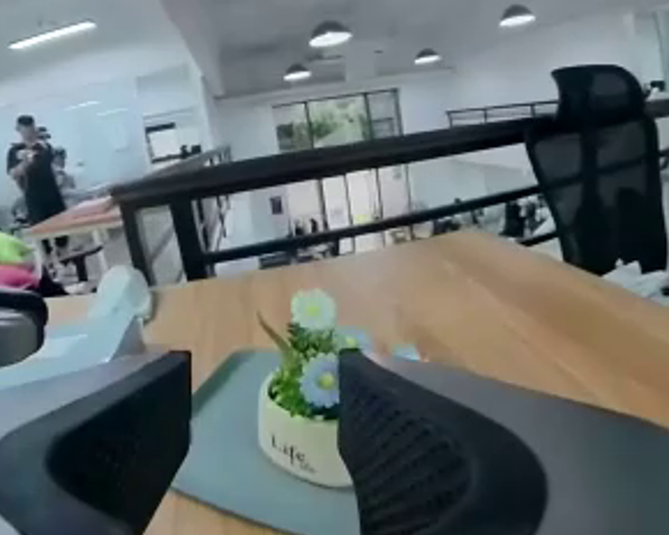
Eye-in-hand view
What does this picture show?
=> It shows a gripper close to a small pot of flowers on a wooden table in a bright, open, office-like room.
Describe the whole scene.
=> A gripper's two dark jaws reach over a wooden table toward a small white pot of artificial-looking flowers on a grey-green mat. Behind the table are a dark railing and a black mesh chair, in a bright indoor space with hanging lamps and tall windows. On the left, a person in dark clothes and a cap stands in the background.
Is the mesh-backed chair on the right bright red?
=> No, it's black.
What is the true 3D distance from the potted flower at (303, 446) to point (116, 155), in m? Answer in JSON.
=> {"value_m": 5.5}
